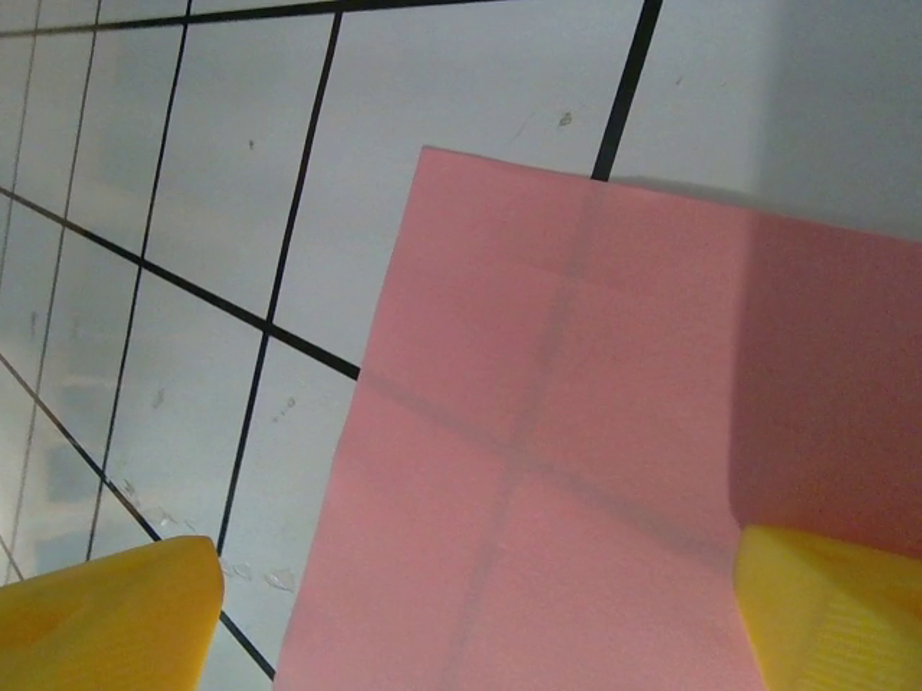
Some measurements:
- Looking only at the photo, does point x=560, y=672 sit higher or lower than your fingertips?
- Lower.
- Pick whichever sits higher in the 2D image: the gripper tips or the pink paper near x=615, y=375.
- The pink paper near x=615, y=375.
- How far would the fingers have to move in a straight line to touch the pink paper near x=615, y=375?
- 4.5 cm.
